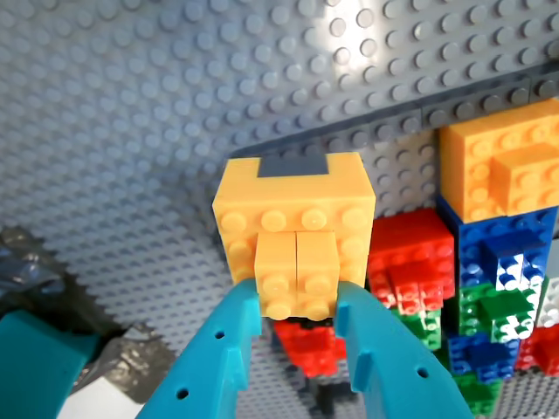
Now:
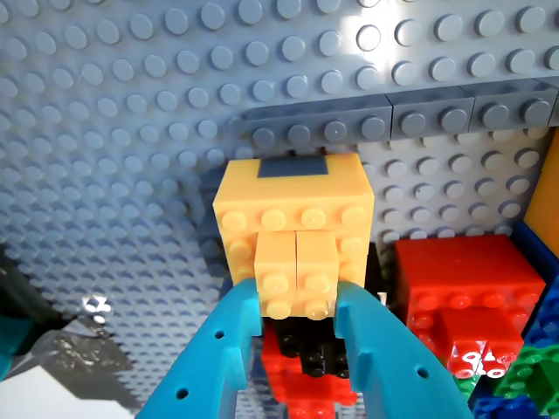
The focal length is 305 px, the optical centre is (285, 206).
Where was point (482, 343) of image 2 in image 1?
[415, 285]
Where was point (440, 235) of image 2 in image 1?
[386, 214]
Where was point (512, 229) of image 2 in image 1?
[435, 202]
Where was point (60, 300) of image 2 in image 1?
[118, 313]
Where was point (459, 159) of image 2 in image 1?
[380, 160]
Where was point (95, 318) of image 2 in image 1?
[147, 323]
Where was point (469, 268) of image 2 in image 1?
[404, 235]
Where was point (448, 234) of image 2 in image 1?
[391, 213]
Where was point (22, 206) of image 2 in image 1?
[86, 243]
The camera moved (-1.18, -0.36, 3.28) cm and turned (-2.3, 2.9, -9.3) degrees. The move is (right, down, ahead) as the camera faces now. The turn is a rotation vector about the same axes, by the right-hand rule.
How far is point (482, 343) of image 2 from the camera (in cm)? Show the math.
Same point in image 1: (415, 285)
Lens distortion: small
Corrected for the turn = (415, 285) rotated by (2.3, -2.9, 9.3) degrees = (383, 289)
Shift in x = 383 − 482 = -99 px
Pixels from centre = 383 − 285 = 98 px
Depth = (focal length × move right − pixels from centre × move ahead) / shift = (305 × (-1.18) − 98 × 3.28) / (-99) = (-359.9 − 321.44) / (-99) = -681.34 / (-99) = 6.9 cm
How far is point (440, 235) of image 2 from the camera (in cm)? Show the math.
Same point in image 1: (386, 214)
Lens distortion: small
Corrected for the turn = (386, 214) rotated by (2.3, -2.9, 9.3) degrees = (368, 216)
Shift in x = 368 − 440 = -72 px
Pixels from centre = 368 − 285 = 83 px
Depth = (focal length × move right − pixels from centre × move ahead) / shift = (305 × (-1.18) − 83 × 3.28) / (-72) = (-359.9 − 272.24) / (-72) = -632.14 / (-72) = 8.8 cm
